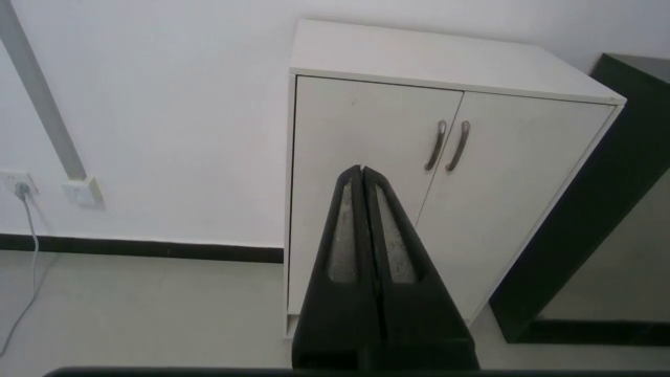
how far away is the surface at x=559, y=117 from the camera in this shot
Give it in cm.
50.8 cm
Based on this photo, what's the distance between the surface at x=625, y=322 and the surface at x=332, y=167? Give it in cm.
101.9 cm
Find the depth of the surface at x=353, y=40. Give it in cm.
56.1 cm
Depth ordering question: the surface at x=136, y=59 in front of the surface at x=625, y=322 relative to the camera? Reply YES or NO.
YES
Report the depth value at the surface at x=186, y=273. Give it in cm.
102.6 cm
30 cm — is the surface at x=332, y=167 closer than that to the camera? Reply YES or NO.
NO
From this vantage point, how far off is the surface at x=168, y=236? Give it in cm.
100.6 cm
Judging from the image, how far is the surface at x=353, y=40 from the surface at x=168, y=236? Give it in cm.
78.3 cm
